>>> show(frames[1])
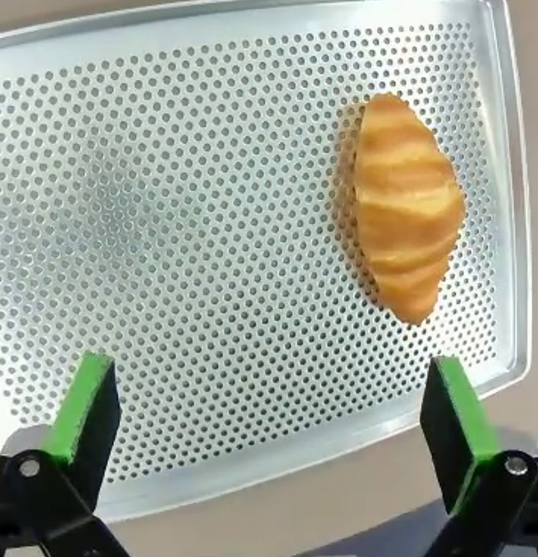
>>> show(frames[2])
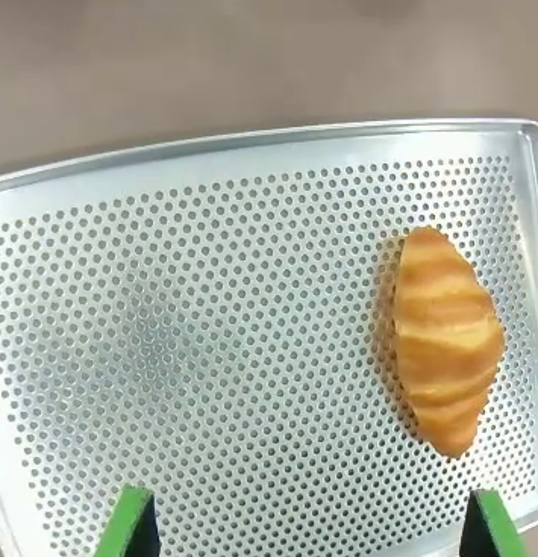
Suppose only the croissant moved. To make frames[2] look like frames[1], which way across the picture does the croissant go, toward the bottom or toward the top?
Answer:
Toward the top.
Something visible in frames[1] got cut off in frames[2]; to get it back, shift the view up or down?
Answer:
Down.
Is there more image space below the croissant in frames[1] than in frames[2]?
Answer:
Yes.
